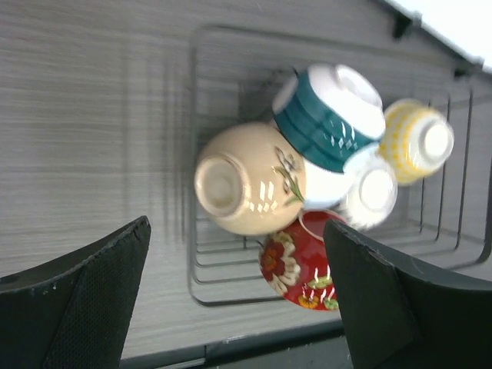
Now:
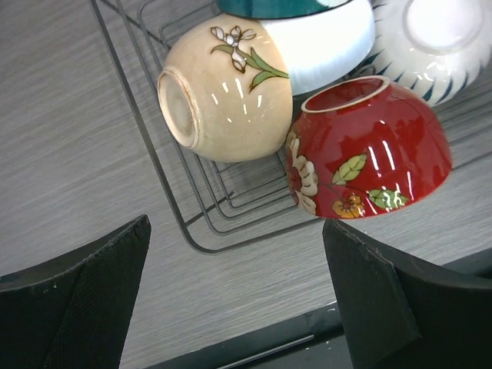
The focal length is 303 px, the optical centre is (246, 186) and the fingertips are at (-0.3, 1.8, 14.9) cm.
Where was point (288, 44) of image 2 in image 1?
[313, 181]
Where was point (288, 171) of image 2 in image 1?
[273, 259]
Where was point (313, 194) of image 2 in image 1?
[289, 285]
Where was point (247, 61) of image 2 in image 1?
[291, 186]
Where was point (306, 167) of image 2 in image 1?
[293, 266]
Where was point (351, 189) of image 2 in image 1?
[314, 291]
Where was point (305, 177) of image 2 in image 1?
[289, 271]
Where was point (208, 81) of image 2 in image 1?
[263, 186]
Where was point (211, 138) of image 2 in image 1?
[240, 222]
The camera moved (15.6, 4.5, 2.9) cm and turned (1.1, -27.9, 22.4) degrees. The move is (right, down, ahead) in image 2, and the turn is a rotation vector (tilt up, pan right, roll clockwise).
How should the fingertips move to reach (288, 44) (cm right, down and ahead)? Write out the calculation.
Match in image 1: (313, 181)
Lens distortion: small
Without the rotation = (313, 181) rotated by (-1.1, 27.9, -22.4) degrees = (490, 120)
Parallax in x = 490 - 288 = 202 px
Pixels from centre = 490 - 246 = 244 px
Depth = (focal length * move right - pixels from centre * move ahead) / parallax = (303 * 15.6 - 244 * 2.9) / 202 = (4726.8 - 707.6) / 202 = 4019.2 / 202 = 19.9 cm
Right of the camera = (x - centre x) * depth / focal length = (288 - 246) * 19.9 / 303 = 2.8 cm
Down from the camera = (y - centre y) * depth / focal length = (44 - 186) * 19.9 / 303 = -9.3 cm
Offset = (right, down, depth) - fingertips = (2.8, -9.3, 19.9) - (-0.3, 1.8, 14.9) = (3.1, -11.1, 5.0) cm
Between the fingers? no
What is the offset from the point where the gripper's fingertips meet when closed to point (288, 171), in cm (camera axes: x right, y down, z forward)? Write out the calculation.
Match in image 1: (273, 259)
Lens distortion: small
Without the rotation = (273, 259) rotated by (-1.1, 27.9, -22.4) degrees = (475, 229)
Parallax in x = 475 - 288 = 187 px
Pixels from centre = 475 - 246 = 229 px
Depth = (focal length * move right - pixels from centre * move ahead) / parallax = (303 * 15.6 - 229 * 2.9) / 187 = (4726.8 - 664.1) / 187 = 4062.7 / 187 = 21.7 cm
Right of the camera = (x - centre x) * depth / focal length = (288 - 246) * 21.7 / 303 = 3.0 cm
Down from the camera = (y - centre y) * depth / focal length = (171 - 186) * 21.7 / 303 = -1.1 cm
Offset = (right, down, depth) - fingertips = (3.0, -1.1, 21.7) - (-0.3, 1.8, 14.9) = (3.3, -2.9, 6.8) cm
Between the fingers? no
